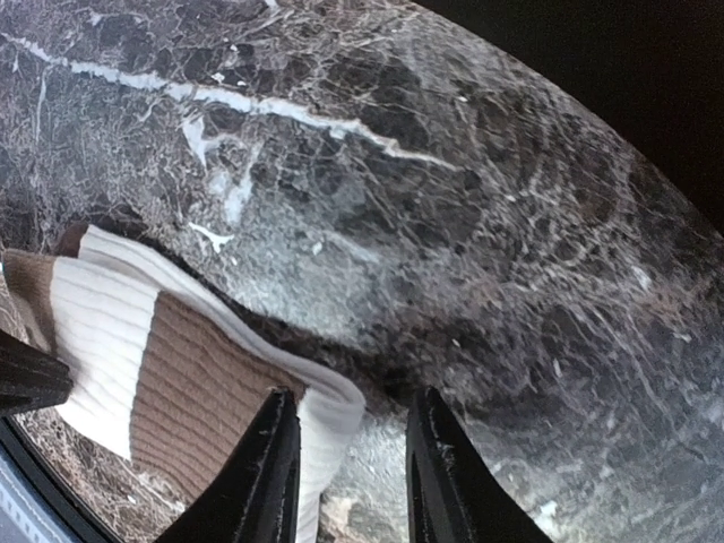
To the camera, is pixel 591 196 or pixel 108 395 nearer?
pixel 591 196

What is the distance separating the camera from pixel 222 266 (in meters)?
0.124

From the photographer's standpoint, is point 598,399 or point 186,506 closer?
point 598,399

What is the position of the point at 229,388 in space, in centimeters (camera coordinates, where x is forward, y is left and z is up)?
(11.3, 3.8, -3.6)

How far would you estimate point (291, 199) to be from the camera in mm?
118

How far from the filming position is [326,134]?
0.114 meters

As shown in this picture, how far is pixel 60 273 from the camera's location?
0.114 metres

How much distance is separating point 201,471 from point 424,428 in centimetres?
9.9

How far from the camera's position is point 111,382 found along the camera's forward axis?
0.405ft

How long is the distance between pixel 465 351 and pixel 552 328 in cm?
2.8

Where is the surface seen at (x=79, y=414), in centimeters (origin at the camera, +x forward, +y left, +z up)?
(12.7, 11.3, -5.9)

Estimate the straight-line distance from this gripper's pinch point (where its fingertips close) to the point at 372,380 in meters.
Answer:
0.039

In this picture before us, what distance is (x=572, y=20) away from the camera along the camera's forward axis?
0.093 meters

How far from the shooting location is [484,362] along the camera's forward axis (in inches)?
4.39

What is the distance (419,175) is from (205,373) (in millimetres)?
90

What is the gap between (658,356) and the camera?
0.100 metres

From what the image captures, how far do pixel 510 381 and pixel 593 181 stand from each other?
0.067 meters

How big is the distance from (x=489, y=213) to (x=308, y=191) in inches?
2.15

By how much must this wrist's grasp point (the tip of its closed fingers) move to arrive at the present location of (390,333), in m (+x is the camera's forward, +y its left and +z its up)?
(0.036, -0.011, 0.012)

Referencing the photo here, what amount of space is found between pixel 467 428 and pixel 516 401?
1.8 centimetres

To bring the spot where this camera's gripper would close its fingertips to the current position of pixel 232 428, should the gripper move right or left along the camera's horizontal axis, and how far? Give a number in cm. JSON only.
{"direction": "left", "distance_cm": 3.9}

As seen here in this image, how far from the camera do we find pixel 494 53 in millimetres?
102

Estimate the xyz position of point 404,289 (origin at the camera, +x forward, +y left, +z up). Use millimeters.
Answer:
(114, -16, -5)

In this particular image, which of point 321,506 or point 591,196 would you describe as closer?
point 591,196

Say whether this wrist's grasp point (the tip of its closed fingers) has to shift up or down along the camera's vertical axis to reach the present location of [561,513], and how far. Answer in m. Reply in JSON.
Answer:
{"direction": "down", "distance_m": 0.060}
